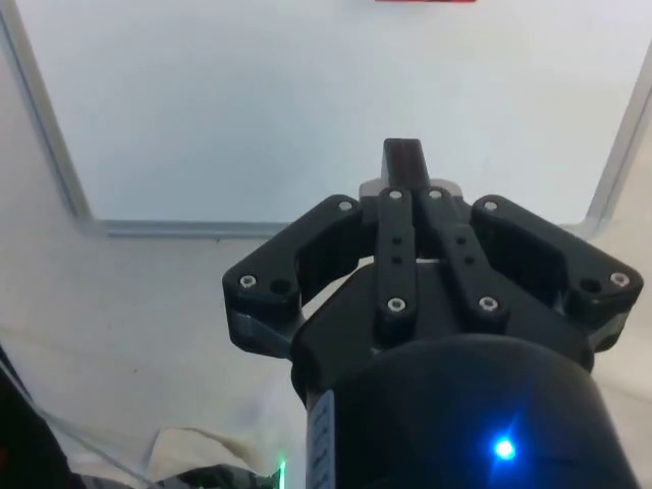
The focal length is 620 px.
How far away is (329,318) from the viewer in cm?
14.5

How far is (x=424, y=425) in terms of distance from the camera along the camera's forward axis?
105 millimetres

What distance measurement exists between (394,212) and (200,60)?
251 millimetres

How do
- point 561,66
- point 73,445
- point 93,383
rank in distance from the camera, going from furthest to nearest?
point 73,445 → point 93,383 → point 561,66

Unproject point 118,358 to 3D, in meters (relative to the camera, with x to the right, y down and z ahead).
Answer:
(-0.208, 0.102, 0.619)

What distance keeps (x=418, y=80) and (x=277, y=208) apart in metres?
0.143

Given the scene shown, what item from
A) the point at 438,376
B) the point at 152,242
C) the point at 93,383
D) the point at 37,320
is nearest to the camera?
the point at 438,376

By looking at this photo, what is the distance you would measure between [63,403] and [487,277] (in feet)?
2.136

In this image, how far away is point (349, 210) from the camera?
18.1 centimetres

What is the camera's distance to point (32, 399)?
2.231ft

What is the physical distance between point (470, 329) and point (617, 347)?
50.1 cm

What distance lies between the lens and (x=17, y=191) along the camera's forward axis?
462 millimetres

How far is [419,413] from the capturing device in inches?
4.22

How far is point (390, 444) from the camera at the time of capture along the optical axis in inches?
4.13

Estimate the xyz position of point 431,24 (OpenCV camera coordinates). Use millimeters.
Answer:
(59, -132, 357)

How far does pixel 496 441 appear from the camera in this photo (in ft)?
0.330

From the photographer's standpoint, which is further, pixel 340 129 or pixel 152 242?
pixel 152 242

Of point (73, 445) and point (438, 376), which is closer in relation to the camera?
point (438, 376)

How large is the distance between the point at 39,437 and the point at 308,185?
1.676ft

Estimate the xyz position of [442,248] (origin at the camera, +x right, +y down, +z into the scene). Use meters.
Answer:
(0.029, -0.002, 0.156)

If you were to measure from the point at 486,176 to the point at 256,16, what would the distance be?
18.8 cm

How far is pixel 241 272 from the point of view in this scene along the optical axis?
0.526 ft
